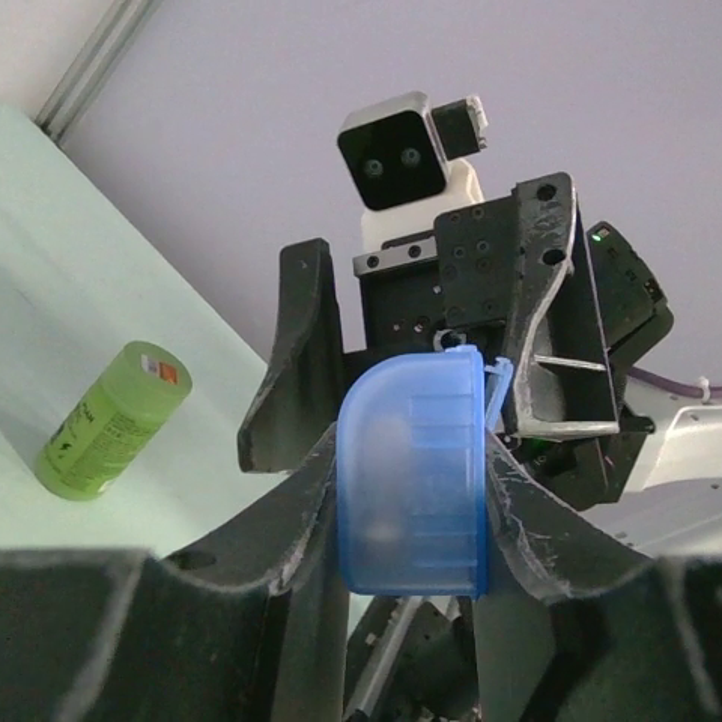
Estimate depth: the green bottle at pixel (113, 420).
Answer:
39.6 cm
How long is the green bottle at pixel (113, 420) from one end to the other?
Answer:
11.7 cm
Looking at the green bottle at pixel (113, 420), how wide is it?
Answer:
4.9 cm
